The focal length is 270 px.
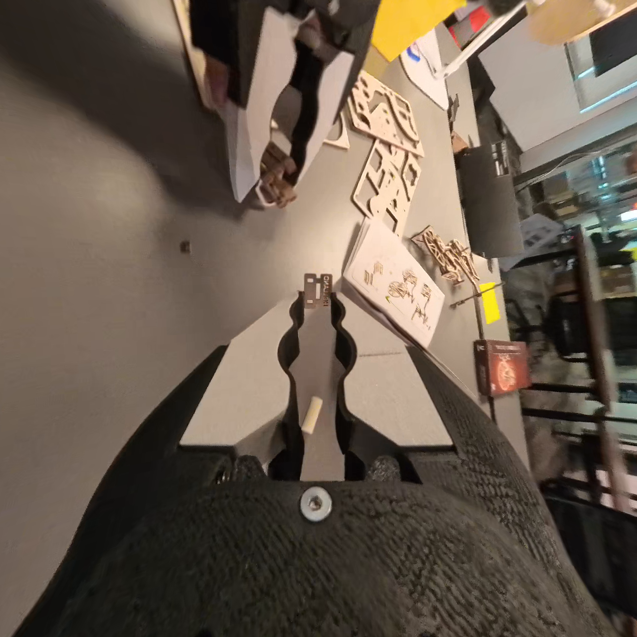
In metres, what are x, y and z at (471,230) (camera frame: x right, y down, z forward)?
(0.333, -0.192, 0.580)

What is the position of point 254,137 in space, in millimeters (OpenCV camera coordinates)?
(-38, -108, 160)

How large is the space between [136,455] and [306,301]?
0.343ft

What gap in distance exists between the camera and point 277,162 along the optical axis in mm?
193

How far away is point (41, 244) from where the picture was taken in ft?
0.435

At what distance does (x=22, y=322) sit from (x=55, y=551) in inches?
4.17

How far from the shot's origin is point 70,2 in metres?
0.154

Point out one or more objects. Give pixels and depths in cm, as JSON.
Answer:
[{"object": "dark red box", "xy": [503, 367], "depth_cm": 48.4}, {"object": "small white cylinder", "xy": [312, 413], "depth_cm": 22.1}, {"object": "grey table", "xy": [103, 275], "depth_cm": 14.7}, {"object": "open booklet", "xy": [396, 286], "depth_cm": 31.0}]

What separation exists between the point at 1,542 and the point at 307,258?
23.3 centimetres

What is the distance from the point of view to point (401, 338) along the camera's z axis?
32.9 centimetres

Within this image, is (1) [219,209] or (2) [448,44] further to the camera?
(2) [448,44]

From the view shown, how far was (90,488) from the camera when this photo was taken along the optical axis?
0.433ft

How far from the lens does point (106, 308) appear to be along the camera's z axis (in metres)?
0.146

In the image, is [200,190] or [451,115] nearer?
[200,190]

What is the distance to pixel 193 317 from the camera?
0.174m

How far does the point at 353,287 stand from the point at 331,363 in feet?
0.278

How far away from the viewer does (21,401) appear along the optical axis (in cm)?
12.2

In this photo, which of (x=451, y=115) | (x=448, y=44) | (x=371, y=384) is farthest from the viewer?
(x=448, y=44)
